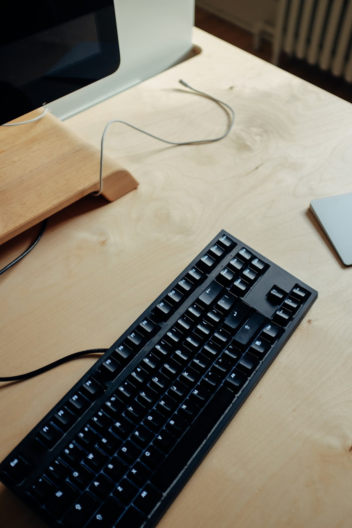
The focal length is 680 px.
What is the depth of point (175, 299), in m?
0.682
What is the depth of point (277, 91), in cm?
92.2
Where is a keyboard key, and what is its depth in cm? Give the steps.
Position in the image: (191, 439)
Opposite edges: (157, 488), (228, 389)
Span in pixels = √((228 - 157)² + (488 - 389)²) = 122 px
Actual span ≈ 11.0 cm
Depth = focal length · actual span / span in pixels = 680 · 11.0 / 122 = 61.3 cm
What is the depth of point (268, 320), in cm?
67.9
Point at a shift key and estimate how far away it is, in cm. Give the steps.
Position in the image: (249, 330)
Opposite edges: (237, 346), (261, 314)
Span in pixels = √((261 - 237)² + (346 - 314)²) = 40 px
Actual span ≈ 3.9 cm
Depth = focal length · actual span / span in pixels = 680 · 3.9 / 40 = 66.3 cm
